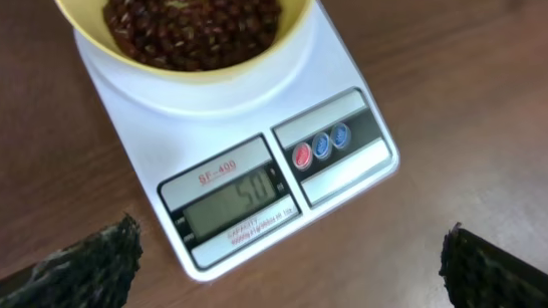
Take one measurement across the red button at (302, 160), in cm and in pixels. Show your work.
Actual size ≈ 1.7 cm
Opposite edges: (302, 142), (302, 170)
Size in the image = 170 - 142 = 28 px
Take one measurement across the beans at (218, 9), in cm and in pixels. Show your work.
Actual size ≈ 9.6 cm
Opposite edges: (102, 9), (282, 9)
Size in the image = 282 - 102 = 180 px
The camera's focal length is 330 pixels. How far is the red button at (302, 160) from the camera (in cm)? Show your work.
Depth = focal length × actual size / size in the image = 330 × 1.7 / 28 = 20.0 cm
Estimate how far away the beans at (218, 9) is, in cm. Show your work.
Depth = focal length × actual size / size in the image = 330 × 9.6 / 180 = 17.6 cm
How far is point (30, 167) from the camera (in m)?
0.191
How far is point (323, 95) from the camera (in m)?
0.214
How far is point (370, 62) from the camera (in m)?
0.252
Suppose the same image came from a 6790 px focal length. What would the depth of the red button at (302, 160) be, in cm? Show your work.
Depth = focal length × actual size / size in the image = 6790 × 1.7 / 28 = 412.2 cm
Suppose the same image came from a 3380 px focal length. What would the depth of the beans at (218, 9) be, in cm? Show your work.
Depth = focal length × actual size / size in the image = 3380 × 9.6 / 180 = 180.3 cm
